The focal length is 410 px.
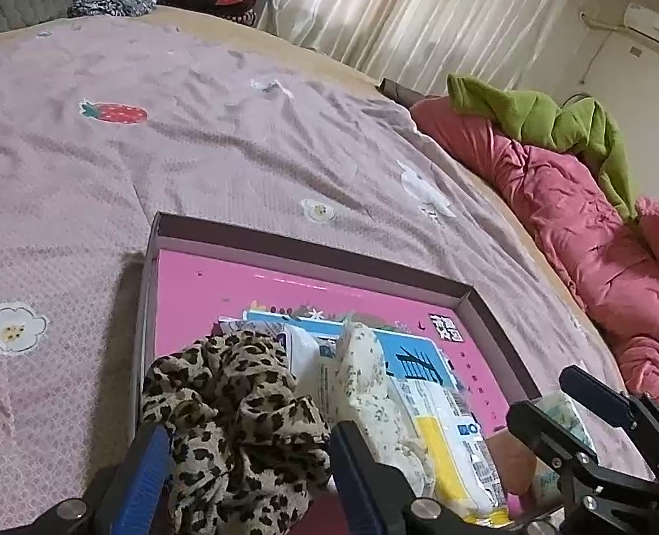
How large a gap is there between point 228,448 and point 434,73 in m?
3.063

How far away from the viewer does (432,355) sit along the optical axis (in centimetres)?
31.4

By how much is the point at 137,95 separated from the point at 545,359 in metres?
0.561

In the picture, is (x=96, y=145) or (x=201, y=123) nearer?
(x=96, y=145)

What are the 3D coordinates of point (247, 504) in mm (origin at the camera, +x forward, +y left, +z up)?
(125, 27, -85)

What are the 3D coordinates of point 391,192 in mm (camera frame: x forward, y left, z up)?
(530, -84, 99)

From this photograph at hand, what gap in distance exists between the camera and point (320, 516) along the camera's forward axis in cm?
16.4

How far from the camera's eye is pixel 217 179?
35.7cm

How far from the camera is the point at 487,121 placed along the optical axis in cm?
97.8

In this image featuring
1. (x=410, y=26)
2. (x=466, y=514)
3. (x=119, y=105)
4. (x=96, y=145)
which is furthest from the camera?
(x=410, y=26)

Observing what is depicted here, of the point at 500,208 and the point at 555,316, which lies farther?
the point at 500,208

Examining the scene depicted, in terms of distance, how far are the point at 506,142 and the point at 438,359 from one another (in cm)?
86.1

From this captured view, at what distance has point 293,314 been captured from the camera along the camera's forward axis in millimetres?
273

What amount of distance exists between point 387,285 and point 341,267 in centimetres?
5.0

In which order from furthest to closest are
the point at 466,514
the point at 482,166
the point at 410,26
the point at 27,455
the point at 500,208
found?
the point at 410,26, the point at 482,166, the point at 500,208, the point at 466,514, the point at 27,455

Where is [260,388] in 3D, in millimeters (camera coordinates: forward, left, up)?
(137, 24, -43)

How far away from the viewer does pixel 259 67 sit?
2.385 ft

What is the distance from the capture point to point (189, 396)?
0.470 feet

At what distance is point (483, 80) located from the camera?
2741 millimetres

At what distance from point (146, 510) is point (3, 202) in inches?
9.71

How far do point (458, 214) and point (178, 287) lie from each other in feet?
1.556

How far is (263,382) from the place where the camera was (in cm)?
13.9
